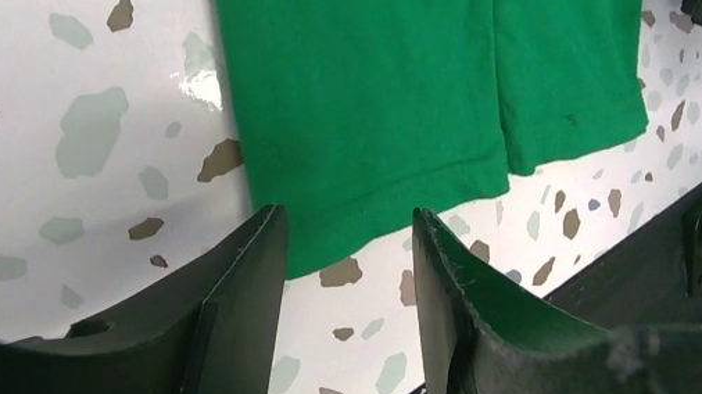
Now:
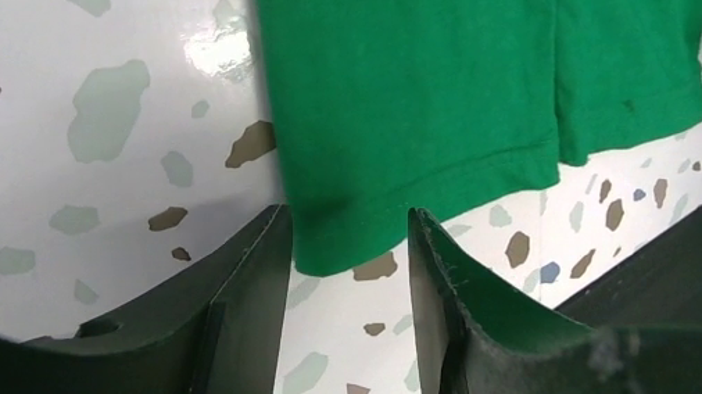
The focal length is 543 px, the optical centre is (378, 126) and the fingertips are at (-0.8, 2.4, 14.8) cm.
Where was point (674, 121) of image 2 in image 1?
[617, 133]
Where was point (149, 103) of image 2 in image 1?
[127, 124]
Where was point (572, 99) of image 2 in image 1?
[516, 114]
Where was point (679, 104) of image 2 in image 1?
[620, 117]
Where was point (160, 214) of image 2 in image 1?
[139, 224]
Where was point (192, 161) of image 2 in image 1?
[167, 176]
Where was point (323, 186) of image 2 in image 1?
[287, 196]
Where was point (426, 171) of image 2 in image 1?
[383, 182]
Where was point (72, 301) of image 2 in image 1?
[59, 305]
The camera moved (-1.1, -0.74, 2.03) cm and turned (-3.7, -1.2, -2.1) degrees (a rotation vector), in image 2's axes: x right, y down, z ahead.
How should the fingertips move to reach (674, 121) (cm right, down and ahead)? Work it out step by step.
Match in image 1: (617, 133)
Lens distortion: small
Corrected for the turn = (617, 133) rotated by (3.7, 1.2, 2.1) degrees = (631, 107)
Parallax in x = 631 − 674 = -43 px
Pixels from centre = 631 − 378 = 253 px
Depth = (focal length × move right − pixels from centre × move ahead) / parallax = (543 × (-1.1) − 253 × 2.03) / (-43) = (-597.3 − 513.59) / (-43) = -1110.89 / (-43) = 25.8 cm
Right of the camera ≈ 14.3 cm
Down from the camera ≈ -0.3 cm
Offset = (right, down, depth) − fingertips = (14.3, -0.3, 25.8) − (-0.8, 2.4, 14.8) = (15.1, -2.7, 11.0) cm
Would closing now pinch that exact spot? no
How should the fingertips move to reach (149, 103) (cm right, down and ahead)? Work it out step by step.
Match in image 1: (127, 124)
Lens distortion: small
Corrected for the turn = (127, 124) rotated by (3.7, 1.2, 2.1) degrees = (141, 80)
Parallax in y = 80 − 103 = -23 px
Pixels from centre = 80 − 126 = -46 px
Depth = (focal length × move down − pixels from centre × move ahead) / parallax = (543 × (-0.74) − (-46) × 2.03) / (-23) = (-401.82 − (-93.38)) / (-23) = -308.44 / (-23) = 13.4 cm
Right of the camera = (x − centre x) × depth / focal length = (149 − 378) × 13.4 / 543 = -5.7 cm
Down from the camera = (y − centre y) × depth / focal length = (103 − 126) × 13.4 / 543 = -0.6 cm
Offset = (right, down, depth) − fingertips = (-5.7, -0.6, 13.4) − (-0.8, 2.4, 14.8) = (-4.9, -3.0, -1.4) cm
Would closing now pinch that exact spot? no
